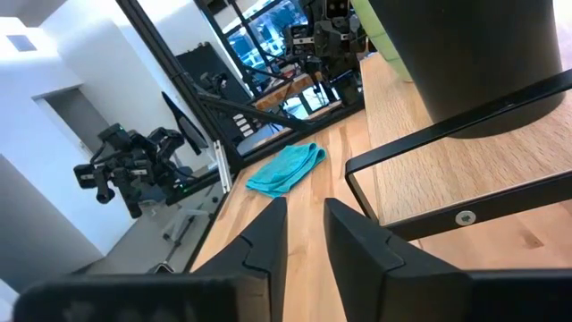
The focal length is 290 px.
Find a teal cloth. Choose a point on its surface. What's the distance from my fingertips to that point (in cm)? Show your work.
Where the fingertips would meet: at (313, 211), depth: about 10.9 cm
Teal cloth: at (274, 179), depth: about 59.8 cm
Ahead = object depth - fingertip depth = 59.8 - 10.9 = 48.9 cm
Right of the fingertips: about -3.1 cm
Down from the fingertips: about 1.8 cm
Straight-line distance = sqrt(ahead^2 + right^2 + down^2) = sqrt(48.9^2 + (-3.1)^2 + 1.8^2) = 49.0 cm
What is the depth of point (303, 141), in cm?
75.5
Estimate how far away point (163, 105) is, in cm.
406.7
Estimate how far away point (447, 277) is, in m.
0.044
